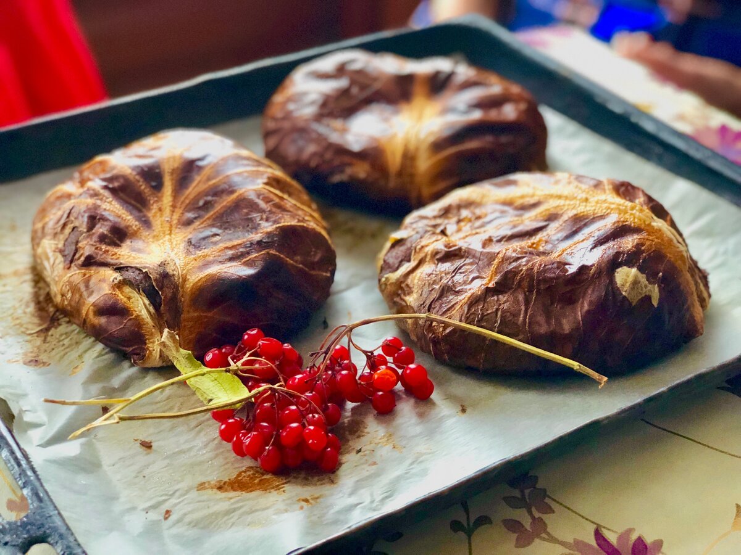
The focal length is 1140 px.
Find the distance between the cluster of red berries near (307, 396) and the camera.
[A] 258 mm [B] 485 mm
[B]

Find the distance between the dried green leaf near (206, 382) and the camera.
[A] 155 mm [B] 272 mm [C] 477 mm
[C]

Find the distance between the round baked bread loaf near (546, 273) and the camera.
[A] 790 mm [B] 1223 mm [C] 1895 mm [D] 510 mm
[D]

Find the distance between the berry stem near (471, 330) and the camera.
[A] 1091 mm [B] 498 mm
[B]

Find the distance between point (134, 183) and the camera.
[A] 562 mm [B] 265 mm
[A]

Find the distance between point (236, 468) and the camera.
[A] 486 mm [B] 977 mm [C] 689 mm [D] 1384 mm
[A]

